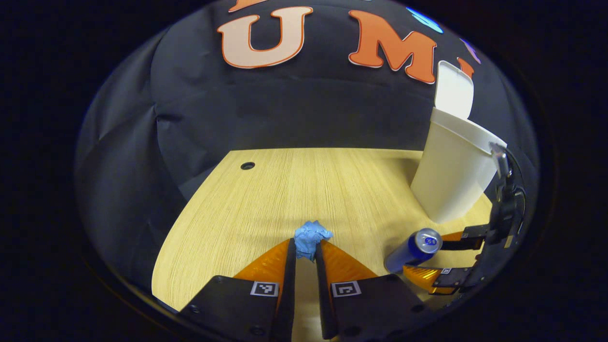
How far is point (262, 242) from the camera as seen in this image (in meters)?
0.259

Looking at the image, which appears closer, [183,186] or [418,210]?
[418,210]

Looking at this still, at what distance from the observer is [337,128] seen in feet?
1.778

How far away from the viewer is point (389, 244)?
0.800 feet

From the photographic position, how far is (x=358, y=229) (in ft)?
0.935

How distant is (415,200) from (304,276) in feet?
1.178

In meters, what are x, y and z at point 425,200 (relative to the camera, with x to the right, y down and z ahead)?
(0.323, 0.086, 0.313)

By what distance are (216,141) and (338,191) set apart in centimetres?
49.3

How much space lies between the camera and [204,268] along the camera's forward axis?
0.188 metres

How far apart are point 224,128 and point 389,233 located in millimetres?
628

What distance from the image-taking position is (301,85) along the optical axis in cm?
42.3

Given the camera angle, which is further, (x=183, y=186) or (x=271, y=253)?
(x=183, y=186)

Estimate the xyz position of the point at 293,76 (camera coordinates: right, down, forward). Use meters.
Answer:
(-0.033, -0.336, 0.400)

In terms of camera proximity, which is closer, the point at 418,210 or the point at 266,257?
the point at 266,257

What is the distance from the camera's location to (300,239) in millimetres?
126

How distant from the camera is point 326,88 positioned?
43.4 cm

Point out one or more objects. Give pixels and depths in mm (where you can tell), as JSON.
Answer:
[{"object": "white bin", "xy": [452, 176]}, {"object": "blue crumpled paper", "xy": [311, 238], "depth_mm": 127}, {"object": "wooden desktop", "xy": [286, 191], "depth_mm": 398}]

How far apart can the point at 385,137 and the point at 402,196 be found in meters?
0.295
